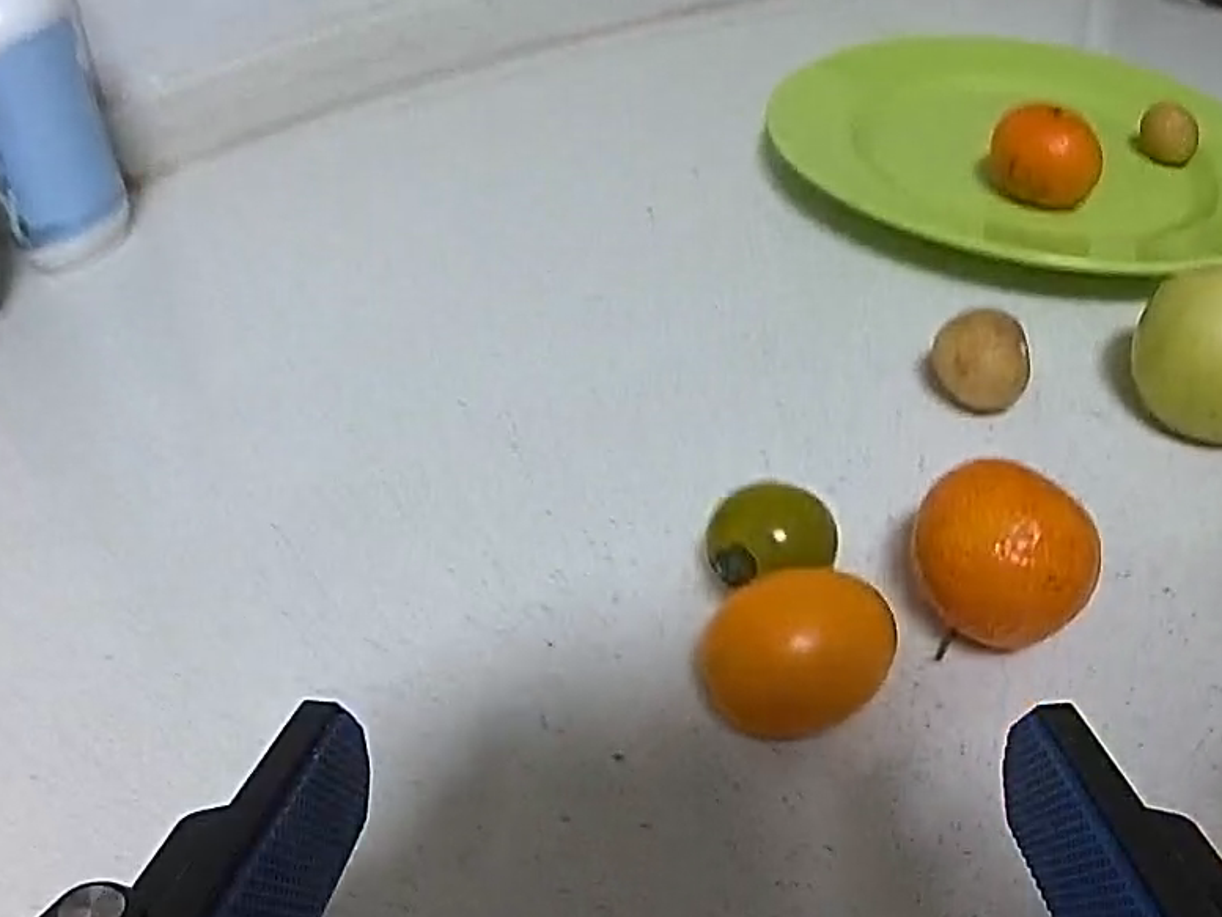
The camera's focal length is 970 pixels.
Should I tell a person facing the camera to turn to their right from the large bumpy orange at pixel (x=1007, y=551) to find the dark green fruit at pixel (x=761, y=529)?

yes

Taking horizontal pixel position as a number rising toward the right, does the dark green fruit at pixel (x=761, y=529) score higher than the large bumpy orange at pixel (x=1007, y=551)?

no

